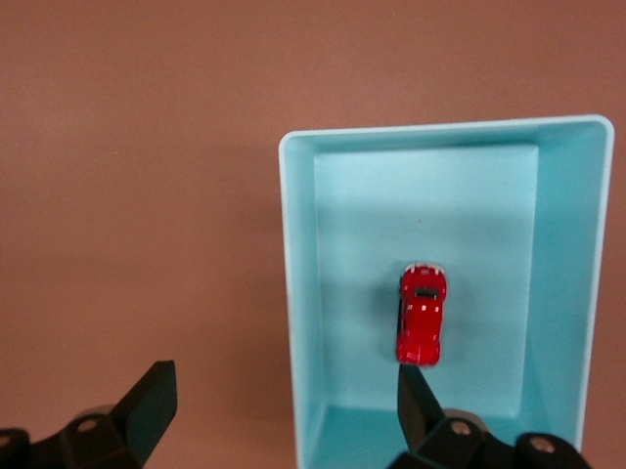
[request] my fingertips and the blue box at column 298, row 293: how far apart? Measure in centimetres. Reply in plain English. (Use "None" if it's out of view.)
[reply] Measured at the fingertips, my distance to the blue box at column 298, row 293 is 17.9 cm.
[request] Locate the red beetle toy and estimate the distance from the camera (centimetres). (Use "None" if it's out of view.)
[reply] column 423, row 326, 36.9 cm
